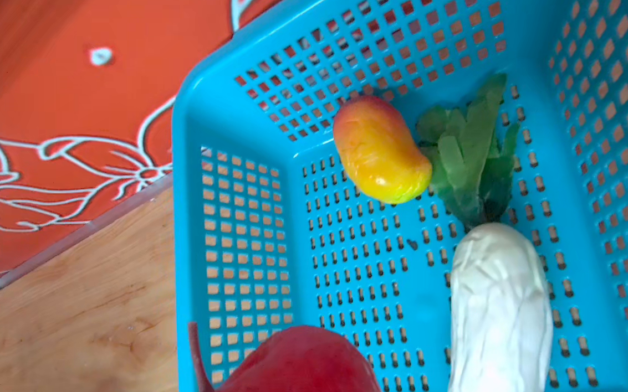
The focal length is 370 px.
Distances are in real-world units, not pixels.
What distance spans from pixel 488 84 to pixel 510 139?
0.038 meters

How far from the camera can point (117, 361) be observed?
41.0 cm

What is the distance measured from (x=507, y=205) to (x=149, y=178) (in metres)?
0.399

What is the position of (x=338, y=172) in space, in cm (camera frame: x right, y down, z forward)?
(1.9, -1.7, 31.5)

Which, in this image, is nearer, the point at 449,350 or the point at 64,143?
the point at 449,350

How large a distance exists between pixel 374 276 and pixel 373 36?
0.153 meters

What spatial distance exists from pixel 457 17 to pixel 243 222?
0.615ft

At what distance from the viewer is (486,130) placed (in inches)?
9.44

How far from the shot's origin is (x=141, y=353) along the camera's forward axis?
1.287 ft

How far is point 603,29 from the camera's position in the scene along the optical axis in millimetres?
193

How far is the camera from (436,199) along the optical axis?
0.881ft

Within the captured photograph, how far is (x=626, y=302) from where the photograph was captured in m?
0.194

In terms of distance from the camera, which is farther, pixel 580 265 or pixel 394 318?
pixel 394 318

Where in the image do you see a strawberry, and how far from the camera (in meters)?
[278,376], 0.086 meters

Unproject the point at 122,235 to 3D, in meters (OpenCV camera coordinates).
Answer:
(-0.244, 0.048, 0.455)

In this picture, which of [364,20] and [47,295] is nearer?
[364,20]

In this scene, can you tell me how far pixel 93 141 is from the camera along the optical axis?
1.257 ft

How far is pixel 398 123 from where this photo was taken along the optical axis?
0.257 m
